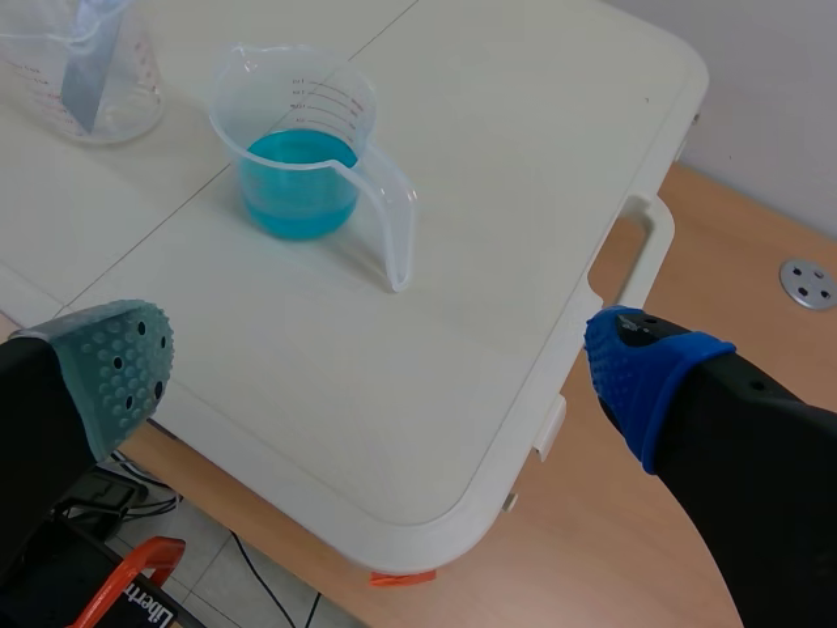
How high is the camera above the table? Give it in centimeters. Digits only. 29.6
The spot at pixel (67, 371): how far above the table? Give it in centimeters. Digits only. 20.9
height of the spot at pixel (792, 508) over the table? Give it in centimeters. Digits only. 23.4
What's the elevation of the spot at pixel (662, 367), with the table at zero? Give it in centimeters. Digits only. 21.9
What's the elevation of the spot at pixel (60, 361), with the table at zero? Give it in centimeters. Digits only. 21.1
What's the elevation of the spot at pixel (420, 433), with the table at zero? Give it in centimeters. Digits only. 0.0
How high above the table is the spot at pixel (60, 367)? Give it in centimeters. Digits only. 21.1
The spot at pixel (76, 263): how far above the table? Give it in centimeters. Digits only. 0.0
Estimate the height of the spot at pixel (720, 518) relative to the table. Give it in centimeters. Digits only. 22.0
